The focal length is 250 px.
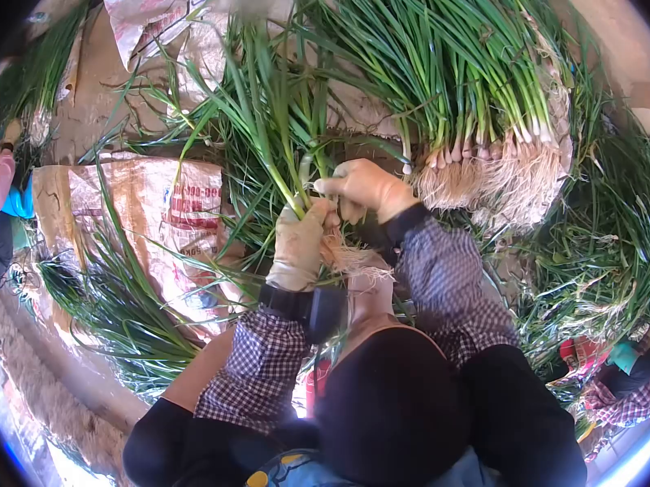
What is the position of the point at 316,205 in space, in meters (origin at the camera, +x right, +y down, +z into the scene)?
(-0.011, -0.048, 0.313)

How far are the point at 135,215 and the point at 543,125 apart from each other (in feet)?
2.638

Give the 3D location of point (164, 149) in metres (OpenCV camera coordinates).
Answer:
(-0.355, -0.207, 0.440)

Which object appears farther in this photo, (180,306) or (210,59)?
(180,306)

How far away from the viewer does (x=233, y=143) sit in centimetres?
41.8

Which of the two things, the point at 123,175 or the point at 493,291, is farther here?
the point at 493,291

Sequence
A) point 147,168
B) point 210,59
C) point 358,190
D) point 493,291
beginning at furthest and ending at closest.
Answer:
1. point 493,291
2. point 147,168
3. point 210,59
4. point 358,190

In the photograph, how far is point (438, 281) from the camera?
0.272m

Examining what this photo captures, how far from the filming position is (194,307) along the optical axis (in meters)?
0.478

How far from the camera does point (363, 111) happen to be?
0.414 meters

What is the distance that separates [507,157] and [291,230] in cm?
31.7

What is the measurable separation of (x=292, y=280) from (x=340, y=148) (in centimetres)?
27.7

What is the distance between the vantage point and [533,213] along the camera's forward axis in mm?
322

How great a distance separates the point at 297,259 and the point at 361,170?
144 millimetres

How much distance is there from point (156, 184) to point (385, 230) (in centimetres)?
47.0

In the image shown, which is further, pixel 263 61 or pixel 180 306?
pixel 180 306

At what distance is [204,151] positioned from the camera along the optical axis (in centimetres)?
42.8

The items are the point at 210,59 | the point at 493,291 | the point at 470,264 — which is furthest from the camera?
the point at 493,291

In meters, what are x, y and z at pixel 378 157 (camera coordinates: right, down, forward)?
(0.099, -0.160, 0.438)

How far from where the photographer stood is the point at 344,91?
40.7 cm

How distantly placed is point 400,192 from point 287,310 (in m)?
0.194

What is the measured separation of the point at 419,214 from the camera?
11.44 inches

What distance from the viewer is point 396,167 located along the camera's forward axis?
17.01 inches
